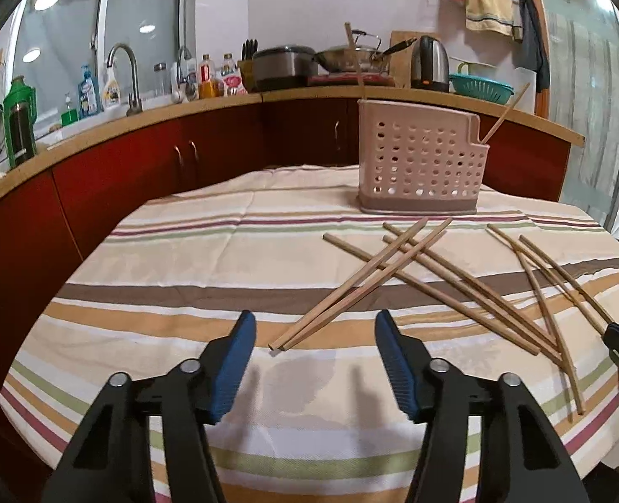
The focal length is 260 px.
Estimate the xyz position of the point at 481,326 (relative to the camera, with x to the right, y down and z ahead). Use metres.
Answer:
(0.138, 0.061, 0.168)

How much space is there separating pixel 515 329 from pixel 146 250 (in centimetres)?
41.0

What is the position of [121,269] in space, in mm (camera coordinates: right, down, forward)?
(-232, 22, 256)

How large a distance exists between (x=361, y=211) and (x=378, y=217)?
26 mm

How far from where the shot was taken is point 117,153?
0.485 meters

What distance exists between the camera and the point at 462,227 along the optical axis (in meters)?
0.295

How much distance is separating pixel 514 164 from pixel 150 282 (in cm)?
87.7

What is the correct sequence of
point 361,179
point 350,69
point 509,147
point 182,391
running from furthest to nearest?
point 350,69
point 509,147
point 361,179
point 182,391

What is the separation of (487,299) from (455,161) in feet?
0.627

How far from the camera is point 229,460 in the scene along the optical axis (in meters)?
0.103

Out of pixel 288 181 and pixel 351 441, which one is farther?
pixel 288 181

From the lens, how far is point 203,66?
954 millimetres

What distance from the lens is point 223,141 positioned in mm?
790

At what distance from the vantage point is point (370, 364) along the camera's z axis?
0.511 feet

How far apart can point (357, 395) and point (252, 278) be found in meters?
0.142

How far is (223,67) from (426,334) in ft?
4.561

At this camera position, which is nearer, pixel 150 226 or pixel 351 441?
pixel 351 441

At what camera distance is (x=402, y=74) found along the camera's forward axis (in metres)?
0.956

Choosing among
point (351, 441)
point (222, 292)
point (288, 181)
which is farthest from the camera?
point (288, 181)

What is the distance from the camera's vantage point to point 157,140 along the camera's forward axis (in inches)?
22.72

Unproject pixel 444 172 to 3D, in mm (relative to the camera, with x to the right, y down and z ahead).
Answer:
(176, -104, 293)

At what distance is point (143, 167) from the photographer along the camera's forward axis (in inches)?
22.30

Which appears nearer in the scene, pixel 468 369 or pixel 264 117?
pixel 468 369
